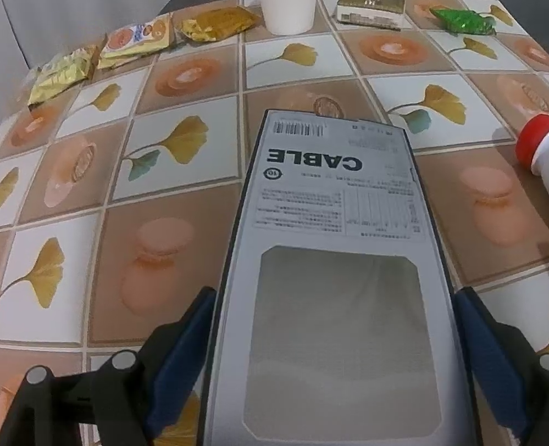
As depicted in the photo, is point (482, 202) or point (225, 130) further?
point (225, 130)

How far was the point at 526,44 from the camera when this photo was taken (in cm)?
28.4

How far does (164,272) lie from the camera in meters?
0.178

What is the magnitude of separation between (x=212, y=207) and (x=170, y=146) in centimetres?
7.5

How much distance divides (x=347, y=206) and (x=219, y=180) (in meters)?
0.106

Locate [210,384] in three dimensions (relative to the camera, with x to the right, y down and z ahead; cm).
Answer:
(-1.9, 4.3, 8.2)

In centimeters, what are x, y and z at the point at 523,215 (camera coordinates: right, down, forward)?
(14.5, -0.2, 15.8)

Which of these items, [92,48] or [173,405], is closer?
[173,405]

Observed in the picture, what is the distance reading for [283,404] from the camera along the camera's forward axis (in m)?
0.079

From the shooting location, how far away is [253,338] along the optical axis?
9.2cm

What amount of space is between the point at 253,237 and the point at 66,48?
140.4cm

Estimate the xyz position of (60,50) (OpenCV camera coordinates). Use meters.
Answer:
(-0.894, -0.649, 1.016)

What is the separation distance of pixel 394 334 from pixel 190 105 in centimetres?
24.4

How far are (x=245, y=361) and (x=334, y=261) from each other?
0.045m

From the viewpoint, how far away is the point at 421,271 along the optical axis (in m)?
0.107

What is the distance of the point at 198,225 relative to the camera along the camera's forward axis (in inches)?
7.61

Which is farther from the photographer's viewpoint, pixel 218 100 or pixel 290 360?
pixel 218 100

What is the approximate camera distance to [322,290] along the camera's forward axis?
103 mm

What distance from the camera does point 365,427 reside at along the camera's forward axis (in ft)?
0.240

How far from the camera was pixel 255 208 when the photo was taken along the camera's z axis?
4.97 inches

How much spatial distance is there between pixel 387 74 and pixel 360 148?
5.83 inches

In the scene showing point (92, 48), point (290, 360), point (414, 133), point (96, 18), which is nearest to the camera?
point (290, 360)

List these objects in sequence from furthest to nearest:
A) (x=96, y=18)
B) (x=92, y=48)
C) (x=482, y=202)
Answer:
(x=96, y=18) → (x=92, y=48) → (x=482, y=202)
